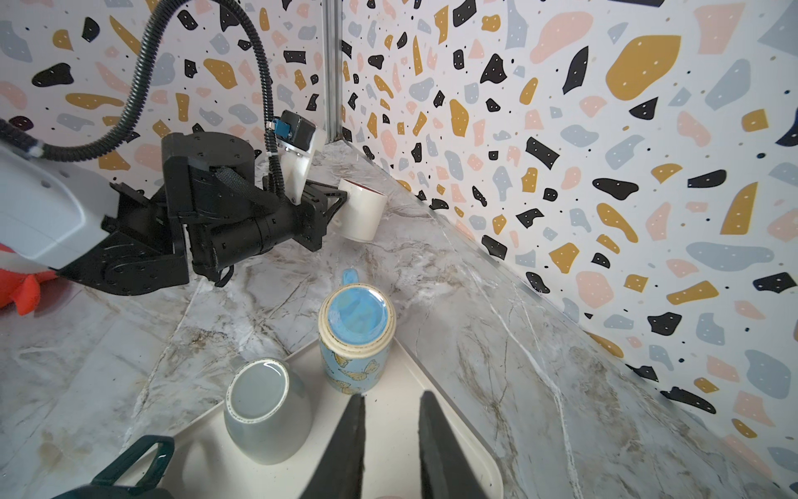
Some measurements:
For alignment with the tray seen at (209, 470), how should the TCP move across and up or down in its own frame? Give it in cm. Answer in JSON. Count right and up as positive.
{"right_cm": -19.2, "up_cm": -23.3}
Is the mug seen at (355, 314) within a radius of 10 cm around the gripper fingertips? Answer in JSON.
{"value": false}
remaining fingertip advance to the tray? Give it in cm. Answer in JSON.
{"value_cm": 9.9}
